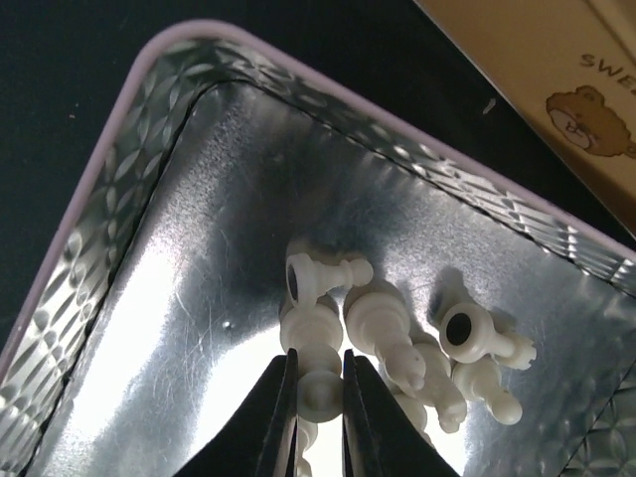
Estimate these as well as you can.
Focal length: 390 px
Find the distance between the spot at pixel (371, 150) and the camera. 4.5 inches
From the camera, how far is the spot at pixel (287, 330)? 4.4 inches
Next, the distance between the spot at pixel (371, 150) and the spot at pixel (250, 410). 3.1 inches
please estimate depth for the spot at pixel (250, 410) 2.5 inches
